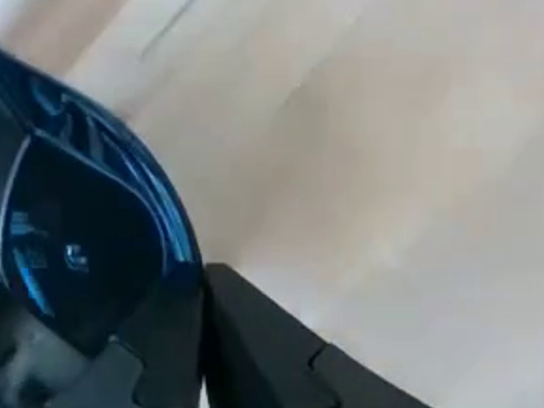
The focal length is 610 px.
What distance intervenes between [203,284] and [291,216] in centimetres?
5.4

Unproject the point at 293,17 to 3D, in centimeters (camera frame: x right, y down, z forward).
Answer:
(0.4, -4.1, 13.7)

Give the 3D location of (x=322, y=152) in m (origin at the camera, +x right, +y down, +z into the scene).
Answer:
(0.011, -0.012, 0.143)

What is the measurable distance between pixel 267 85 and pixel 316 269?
4.4 centimetres

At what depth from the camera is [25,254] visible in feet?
0.370

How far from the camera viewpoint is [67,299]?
11.3 centimetres

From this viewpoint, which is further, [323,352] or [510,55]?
[510,55]

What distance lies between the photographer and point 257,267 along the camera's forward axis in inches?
5.84

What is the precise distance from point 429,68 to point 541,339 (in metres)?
0.065

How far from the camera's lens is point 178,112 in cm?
14.2

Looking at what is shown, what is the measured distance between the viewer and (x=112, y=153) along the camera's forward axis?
0.109 meters

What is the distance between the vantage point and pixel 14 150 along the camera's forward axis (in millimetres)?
110

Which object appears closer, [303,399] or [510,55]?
[303,399]

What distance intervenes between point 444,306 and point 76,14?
109 mm

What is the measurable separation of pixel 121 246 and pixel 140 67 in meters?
0.050

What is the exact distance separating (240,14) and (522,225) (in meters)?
0.077

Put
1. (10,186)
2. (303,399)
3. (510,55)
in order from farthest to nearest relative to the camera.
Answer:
(510,55)
(10,186)
(303,399)

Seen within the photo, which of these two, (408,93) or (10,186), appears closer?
(10,186)

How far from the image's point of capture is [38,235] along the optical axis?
11.2 cm

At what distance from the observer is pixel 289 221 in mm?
146

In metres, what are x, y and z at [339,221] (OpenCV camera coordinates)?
(0.015, 0.004, 0.146)

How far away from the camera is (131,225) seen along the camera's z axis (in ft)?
0.362

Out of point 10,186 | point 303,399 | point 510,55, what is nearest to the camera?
point 303,399
